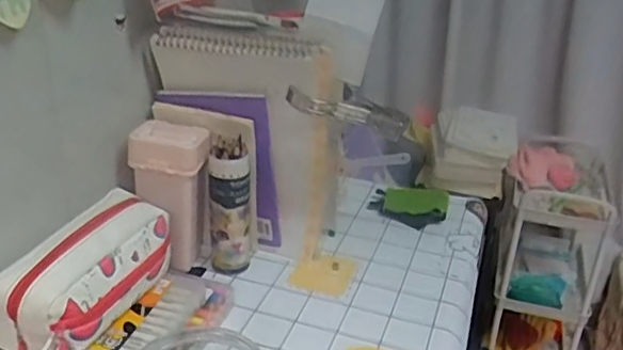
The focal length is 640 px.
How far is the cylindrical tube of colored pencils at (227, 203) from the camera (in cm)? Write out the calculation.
Endpoints: (228, 138), (231, 274)
Physical size ≈ 16.3 cm
Apparent size = √((231 − 228)² + (274 − 138)²) = 136 px
Depth = focal length × physical size ÷ apparent size = 640 × 16.3 ÷ 136 = 76.7 cm
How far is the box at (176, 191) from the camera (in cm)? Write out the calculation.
Endpoints: (187, 126), (172, 268)
Physical size ≈ 17.0 cm
Apparent size = √((187 − 172)² + (268 − 126)²) = 143 px
Depth = focal length × physical size ÷ apparent size = 640 × 17.0 ÷ 143 = 76.1 cm
